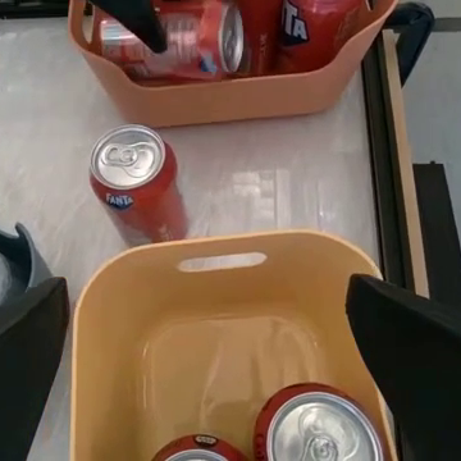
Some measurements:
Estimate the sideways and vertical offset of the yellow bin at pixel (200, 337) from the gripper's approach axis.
right: 0.6 inches, down: 6.2 inches

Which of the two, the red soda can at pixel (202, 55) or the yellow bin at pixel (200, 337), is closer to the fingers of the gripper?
the yellow bin

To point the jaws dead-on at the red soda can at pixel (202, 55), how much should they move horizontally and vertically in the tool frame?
right: 0.7 inches, up: 2.8 inches

